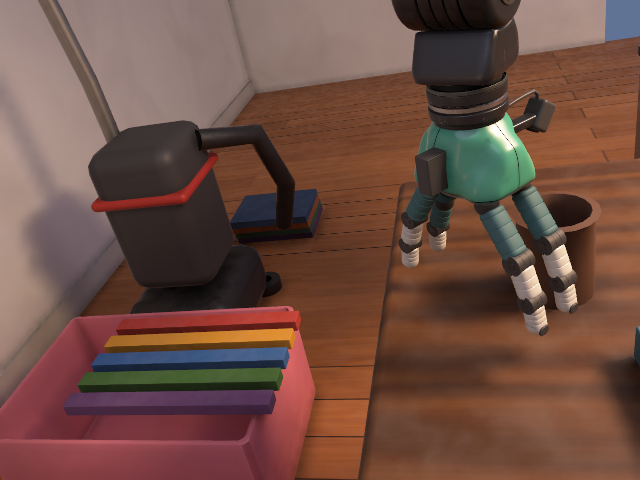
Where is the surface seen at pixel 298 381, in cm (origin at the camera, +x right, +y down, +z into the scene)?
(-5.1, 33.8, 146.5)

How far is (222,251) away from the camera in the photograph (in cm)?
178.1

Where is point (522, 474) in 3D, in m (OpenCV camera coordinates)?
(0.141, 0.163, 0.426)

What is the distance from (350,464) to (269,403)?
1.100 feet

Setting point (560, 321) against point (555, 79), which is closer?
point (560, 321)

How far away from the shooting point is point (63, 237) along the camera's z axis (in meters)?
2.14

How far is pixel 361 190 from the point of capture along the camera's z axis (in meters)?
2.57

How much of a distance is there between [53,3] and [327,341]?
1.15 m

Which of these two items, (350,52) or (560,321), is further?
(350,52)

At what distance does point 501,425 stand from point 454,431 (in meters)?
0.04

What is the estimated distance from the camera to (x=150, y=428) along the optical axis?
5.267ft

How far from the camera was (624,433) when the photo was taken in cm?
43.8

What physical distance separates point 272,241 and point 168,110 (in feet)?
3.42

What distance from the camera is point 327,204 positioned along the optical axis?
2521 millimetres

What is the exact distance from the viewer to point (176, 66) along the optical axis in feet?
10.11

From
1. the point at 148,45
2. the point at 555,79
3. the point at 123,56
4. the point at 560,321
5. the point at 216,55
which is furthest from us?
the point at 216,55

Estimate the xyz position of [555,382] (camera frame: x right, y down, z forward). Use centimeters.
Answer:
(18.8, 11.4, 49.0)

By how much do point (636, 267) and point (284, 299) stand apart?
1480 mm

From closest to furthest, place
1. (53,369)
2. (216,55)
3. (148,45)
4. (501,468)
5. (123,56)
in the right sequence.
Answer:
(501,468)
(53,369)
(123,56)
(148,45)
(216,55)

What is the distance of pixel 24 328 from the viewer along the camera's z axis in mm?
1929

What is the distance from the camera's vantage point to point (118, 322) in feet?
5.26

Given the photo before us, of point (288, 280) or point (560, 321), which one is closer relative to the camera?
point (560, 321)

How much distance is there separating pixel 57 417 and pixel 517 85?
2748mm
